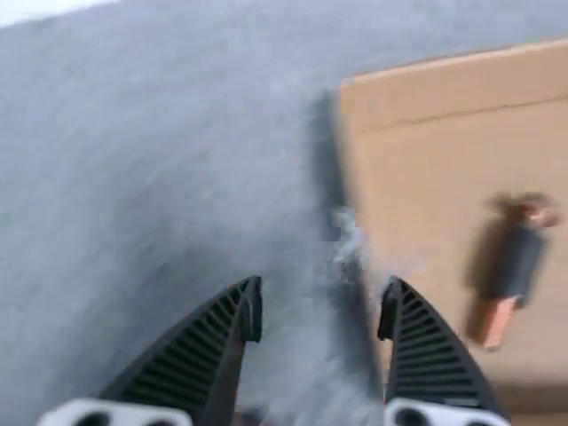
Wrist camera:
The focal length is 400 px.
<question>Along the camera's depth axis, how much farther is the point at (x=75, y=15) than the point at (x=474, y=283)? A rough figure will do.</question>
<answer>Roughly 13 centimetres.</answer>
